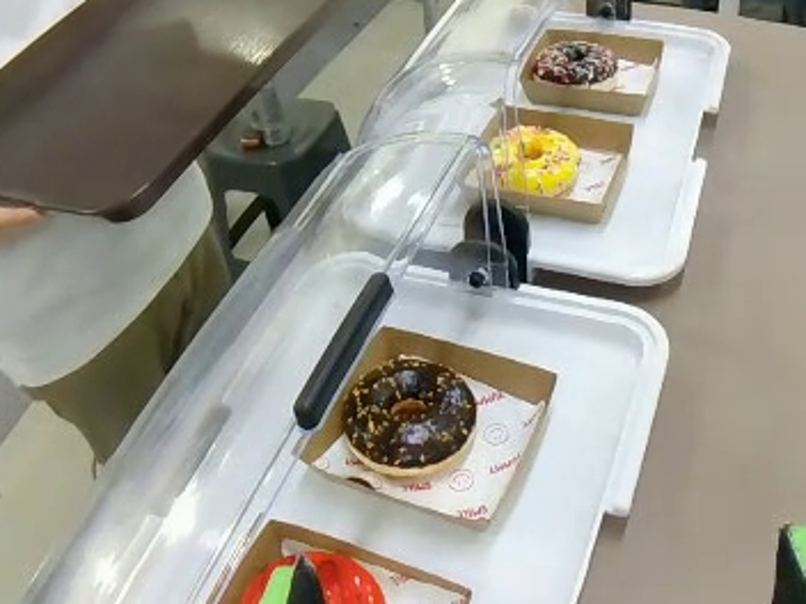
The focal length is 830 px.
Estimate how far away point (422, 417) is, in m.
0.561
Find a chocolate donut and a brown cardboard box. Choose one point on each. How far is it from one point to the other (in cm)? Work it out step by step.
Chocolate donut: at (411, 412), depth ≈ 56.3 cm
Brown cardboard box: at (516, 378), depth ≈ 59.3 cm
Difference across the image ≈ 7.6 cm
Depth difference = 59.3 − 56.3 = 3.0 cm
Straight-line distance = √(difference across the image² + depth difference²) = √(7.6² + 3.0²) = 8.2 cm
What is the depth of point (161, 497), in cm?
37.1
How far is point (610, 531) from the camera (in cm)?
53.0
